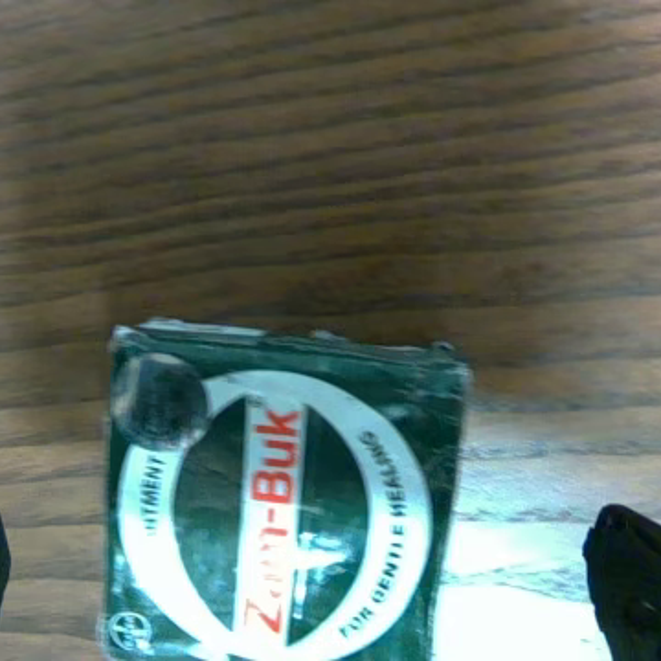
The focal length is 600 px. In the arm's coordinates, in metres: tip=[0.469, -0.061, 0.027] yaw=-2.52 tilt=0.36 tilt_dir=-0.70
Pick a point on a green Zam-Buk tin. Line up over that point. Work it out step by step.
Green Zam-Buk tin: pixel (283, 434)
Going straight down, the gripper lands at: (289, 523)
Gap right in the image ≈ -0.001 m
Gap up in the image ≈ 0.016 m
Image right, in the arm's axes = (cos(yaw), sin(yaw)) = (cos(-2.52), sin(-2.52)) = (-0.813, -0.582)
Image up, in the arm's axes = (-sin(yaw), cos(yaw)) = (0.582, -0.813)
Move = gap right × image right + gap up × image up = -0.001 × (-0.813, -0.582) + 0.016 × (0.582, -0.813) = (0.010, -0.012) m
New position = tip + move = (0.469, -0.061) + (0.010, -0.012) = (0.479, -0.073) m
Distance to move = √(0.010² + (-0.012)²) = 0.016 m
Lined up to begin with (within 0.02 m)? 0.016 < 0.02, so yes
